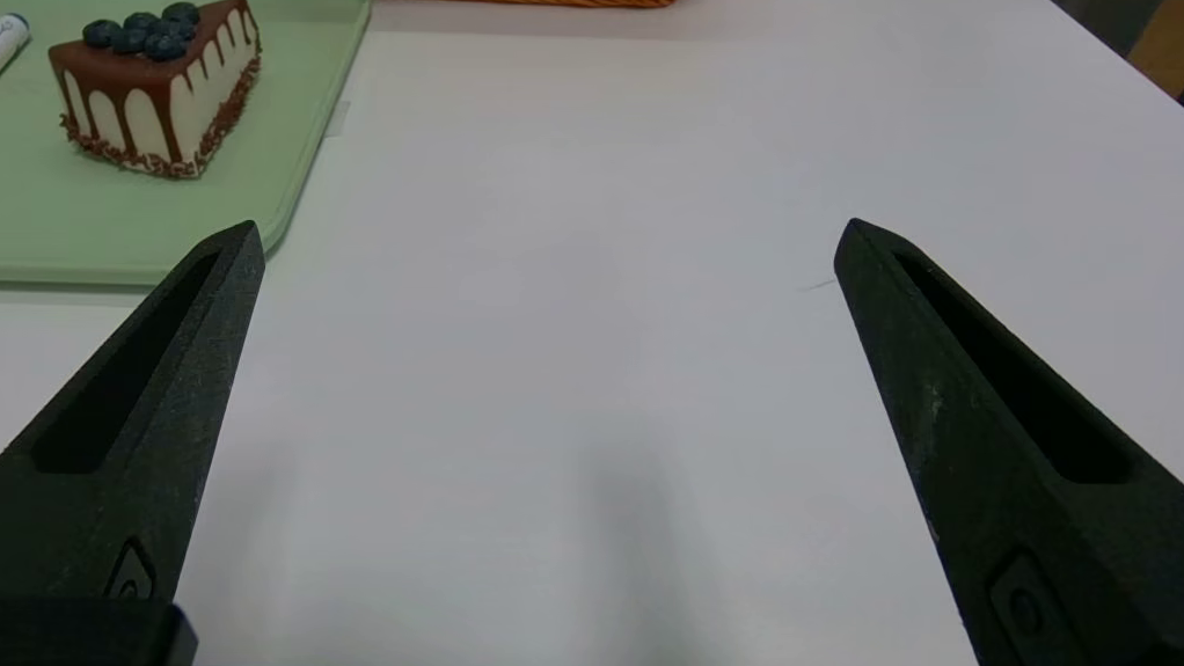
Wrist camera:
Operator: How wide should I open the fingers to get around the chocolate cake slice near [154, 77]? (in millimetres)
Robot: ~86 mm
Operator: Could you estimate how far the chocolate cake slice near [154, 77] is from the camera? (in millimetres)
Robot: ~287 mm
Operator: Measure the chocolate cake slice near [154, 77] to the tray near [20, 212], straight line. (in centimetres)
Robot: ~8.0 cm
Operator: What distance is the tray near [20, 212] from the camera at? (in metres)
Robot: ~0.300 m
